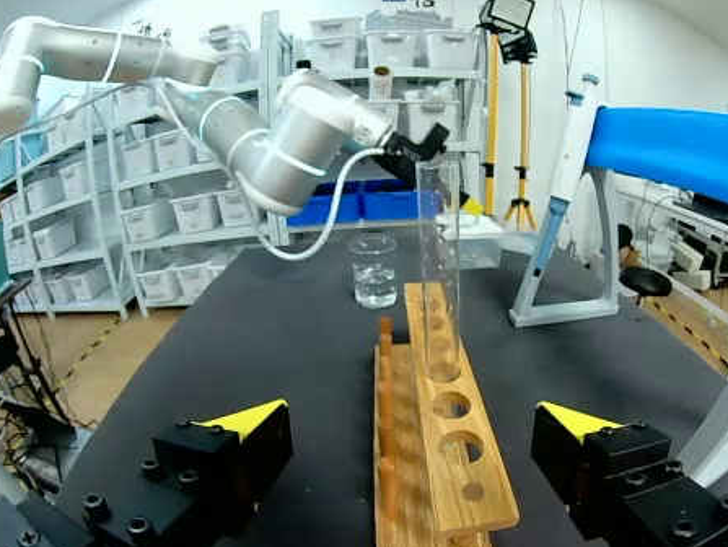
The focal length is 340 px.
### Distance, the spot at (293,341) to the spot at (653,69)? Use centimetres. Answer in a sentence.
distance from the spot at (293,341) to the spot at (653,69) is roughly 347 centimetres

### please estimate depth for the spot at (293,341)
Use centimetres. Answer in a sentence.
In camera coordinates, the spot at (293,341) has a depth of 41 centimetres.

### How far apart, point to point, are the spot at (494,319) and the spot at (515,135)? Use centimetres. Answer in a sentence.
Between the spot at (494,319) and the spot at (515,135), the distance is 219 centimetres.

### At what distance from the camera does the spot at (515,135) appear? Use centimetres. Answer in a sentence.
The spot at (515,135) has a depth from the camera of 212 centimetres.

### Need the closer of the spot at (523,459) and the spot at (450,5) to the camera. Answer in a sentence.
Between the spot at (523,459) and the spot at (450,5), the one that comes first in depth is the spot at (523,459).

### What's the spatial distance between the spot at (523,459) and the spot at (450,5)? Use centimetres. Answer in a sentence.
The distance from the spot at (523,459) to the spot at (450,5) is 263 centimetres.

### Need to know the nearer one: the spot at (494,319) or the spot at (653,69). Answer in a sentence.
Between the spot at (653,69) and the spot at (494,319), the nearer to the camera turns out to be the spot at (494,319).

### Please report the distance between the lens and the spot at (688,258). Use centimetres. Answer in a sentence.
Seen from the camera, the spot at (688,258) lies at a depth of 179 centimetres.

